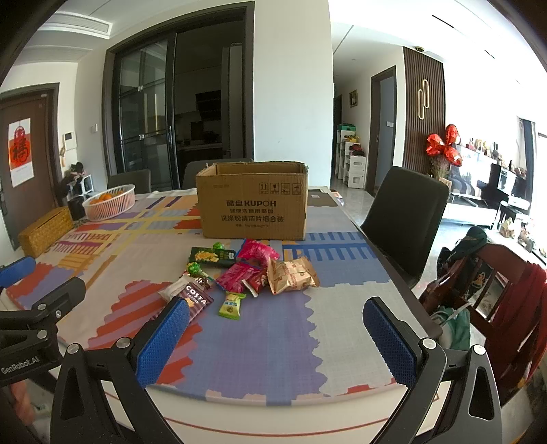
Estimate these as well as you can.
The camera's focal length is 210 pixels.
Operator: What is the direct line distance between point column 292, row 87 and point column 104, row 238, in m? A rough figure will do. Answer in JSON.
Robot: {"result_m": 1.5}
Operator: Could you work out the distance between point column 204, row 128 and point column 276, row 268, in m? A rough figure will do. Answer in JSON.
Robot: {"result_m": 2.8}
Operator: How much further from the lens than point column 161, row 80 is point column 424, row 98, in m? A rough figure will do. Answer in JSON.
Robot: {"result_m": 0.4}
Operator: From where this photo was taken, how far away is point column 292, row 87, in m? A rough figure will do. Answer in JSON.
Robot: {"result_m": 1.3}
